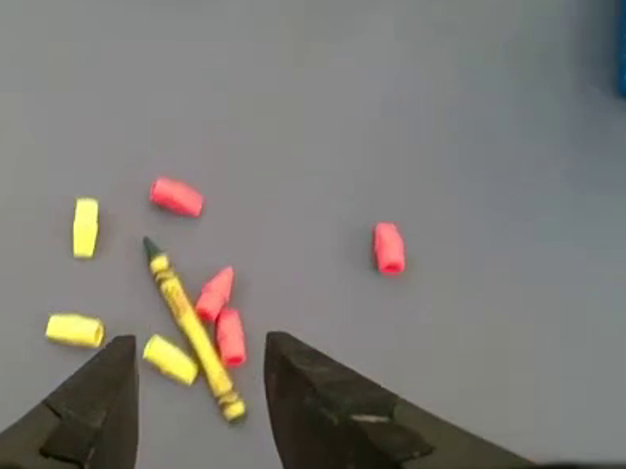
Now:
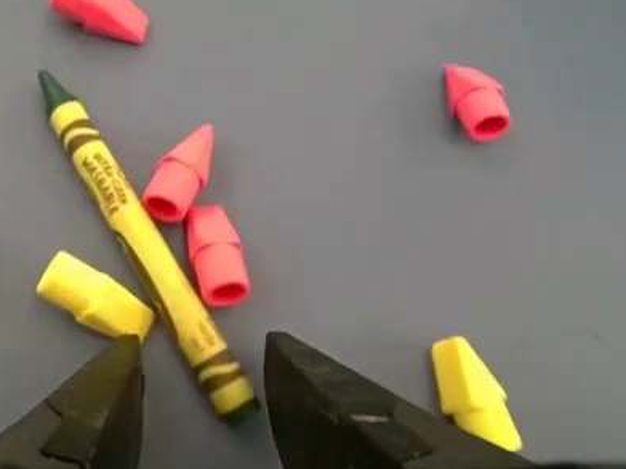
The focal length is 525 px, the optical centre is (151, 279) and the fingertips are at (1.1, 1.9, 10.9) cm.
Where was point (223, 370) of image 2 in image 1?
[230, 398]
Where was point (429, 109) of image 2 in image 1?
[361, 254]
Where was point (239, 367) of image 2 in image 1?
[238, 395]
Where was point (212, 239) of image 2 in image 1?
[228, 331]
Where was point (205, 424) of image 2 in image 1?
[221, 426]
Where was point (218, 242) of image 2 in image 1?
[232, 332]
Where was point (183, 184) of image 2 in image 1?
[215, 302]
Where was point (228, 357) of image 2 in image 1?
[233, 391]
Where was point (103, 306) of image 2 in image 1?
[174, 366]
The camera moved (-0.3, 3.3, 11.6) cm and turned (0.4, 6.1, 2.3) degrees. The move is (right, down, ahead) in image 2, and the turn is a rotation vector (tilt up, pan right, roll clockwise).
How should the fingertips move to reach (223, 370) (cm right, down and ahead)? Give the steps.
In image 1: (230, 398)
Lens distortion: small
Without the rotation = (230, 398) rotated by (-0.4, -6.1, -2.3) degrees = (178, 398)
Shift in x = 178 − 223 = -45 px
Pixels from centre = 178 − 151 = 27 px
Depth = (focal length × move right − pixels from centre × move ahead) ÷ shift = (525 × (-0.3) − 27 × 11.6) ÷ (-45) = (-157.5 − 313.2) ÷ (-45) = -470.7 ÷ (-45) = 10.5 cm
Right of the camera = (x − centre x) × depth ÷ focal length = (223 − 151) × 10.5 ÷ 525 = 1.4 cm
Down from the camera = (y − centre y) × depth ÷ focal length = (370 − 279) × 10.5 ÷ 525 = 1.8 cm
Offset = (right, down, depth) − fingertips = (1.4, 1.8, 10.5) − (1.1, 1.9, 10.9) = (0.3, -0.1, -0.4) cm
Between the fingers? yes
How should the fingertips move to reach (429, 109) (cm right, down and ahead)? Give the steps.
In image 1: (361, 254)
Lens distortion: small
Without the rotation = (361, 254) rotated by (-0.4, -6.1, -2.3) degrees = (297, 251)
Shift in y = 251 − 109 = 142 px
Pixels from centre = 251 − 279 = -28 px
Depth = (focal length × move down − pixels from centre × move ahead) ÷ shift = (525 × 3.3 − (-28) × 11.6) ÷ 142 = (1732.5 − (-324.8)) ÷ 142 = 2057.3 ÷ 142 = 14.5 cm
Right of the camera = (x − centre x) × depth ÷ focal length = (429 − 151) × 14.5 ÷ 525 = 7.7 cm
Down from the camera = (y − centre y) × depth ÷ focal length = (109 − 279) × 14.5 ÷ 525 = -4.7 cm
Offset = (right, down, depth) − fingertips = (7.7, -4.7, 14.5) − (1.1, 1.9, 10.9) = (6.6, -6.6, 3.6) cm
Between the fingers? no
